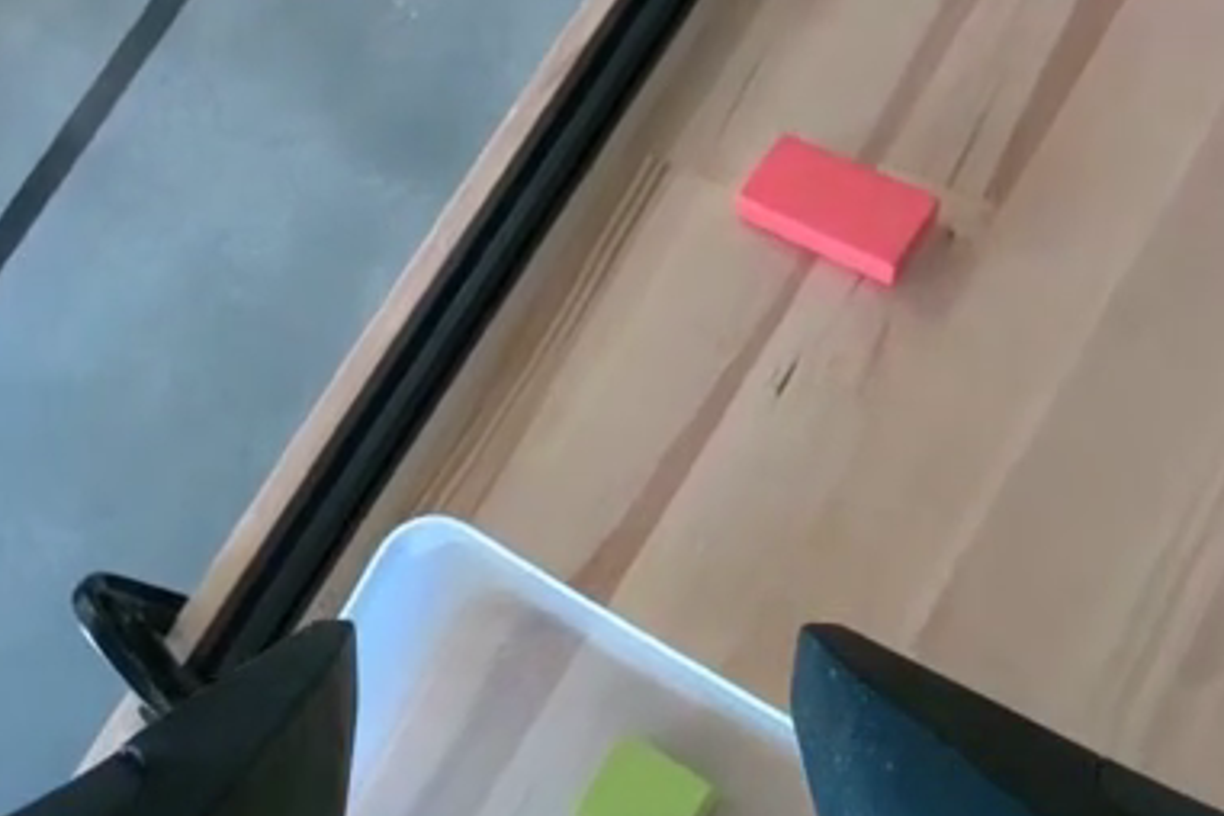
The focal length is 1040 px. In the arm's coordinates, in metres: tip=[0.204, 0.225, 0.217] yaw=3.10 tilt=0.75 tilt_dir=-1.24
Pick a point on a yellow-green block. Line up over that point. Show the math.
Yellow-green block: at (644, 804)
Spot straight below the gripper: (781, 794)
Offset right in the image ≈ -0.036 m
Offset up in the image ≈ -0.004 m
Image right, in the arm's axes = (cos(yaw), sin(yaw)) = (cos(3.10), sin(3.10)) = (-0.999, 0.042)
Image up, in the arm's axes = (-sin(yaw), cos(yaw)) = (-0.042, -0.999)
Move = offset right × image right + offset up × image up = -0.036 × (-0.999, 0.042) + (-0.004) × (-0.042, -0.999) = (0.036, 0.002) m
Goal = tip + move = (0.204, 0.225) + (0.036, 0.002) = (0.240, 0.227) m
Distance to move = √(0.036² + 0.002²) = 0.036 m
Lined up to begin with (within 0.02 m)? 0.036 ≥ 0.02, so no
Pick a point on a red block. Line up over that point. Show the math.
Red block: at (824, 200)
Spot straight below the gripper: (781, 794)
Offset right in the image ≈ 0.033 m
Offset up in the image ≈ 0.192 m
Image right, in the arm's axes = (cos(yaw), sin(yaw)) = (cos(3.10), sin(3.10)) = (-0.999, 0.042)
Image up, in the arm's axes = (-sin(yaw), cos(yaw)) = (-0.042, -0.999)
Move = offset right × image right + offset up × image up = 0.033 × (-0.999, 0.042) + 0.192 × (-0.042, -0.999) = (-0.041, -0.190) m
Goal = tip + move = (0.204, 0.225) + (-0.041, -0.190) = (0.163, 0.035) m
Distance to move = √((-0.041)² + (-0.190)²) = 0.194 m
Lined up to begin with (within 0.02 m)? 0.194 ≥ 0.02, so no
